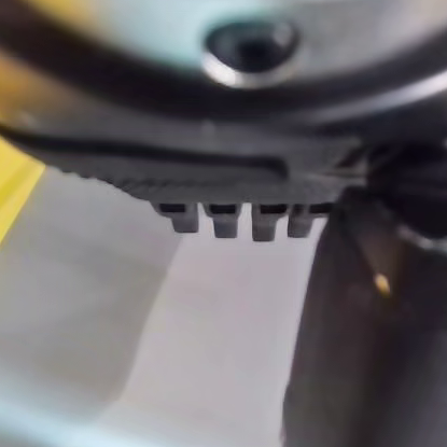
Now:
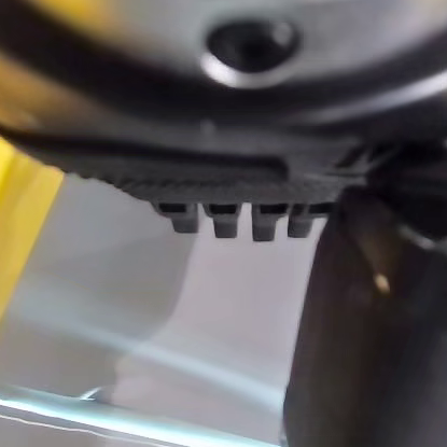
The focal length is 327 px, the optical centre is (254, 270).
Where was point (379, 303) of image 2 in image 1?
on the gripper
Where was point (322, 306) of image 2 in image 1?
on the gripper
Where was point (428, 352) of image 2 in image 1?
on the gripper
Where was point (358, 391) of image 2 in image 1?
on the gripper
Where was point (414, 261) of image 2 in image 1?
on the gripper
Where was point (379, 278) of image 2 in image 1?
on the gripper
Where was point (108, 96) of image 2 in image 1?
on the gripper
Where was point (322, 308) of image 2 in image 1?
on the gripper
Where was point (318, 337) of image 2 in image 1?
on the gripper
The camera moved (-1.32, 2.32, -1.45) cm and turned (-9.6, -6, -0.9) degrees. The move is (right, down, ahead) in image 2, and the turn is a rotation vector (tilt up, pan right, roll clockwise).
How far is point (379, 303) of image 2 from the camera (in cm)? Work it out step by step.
Match in image 1: it moves with the camera, so can't triangulate
Depth by eye: about 5.1 cm
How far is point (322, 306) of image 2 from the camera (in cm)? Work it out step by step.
Match in image 1: it moves with the camera, so can't triangulate
Depth by eye: about 6.2 cm
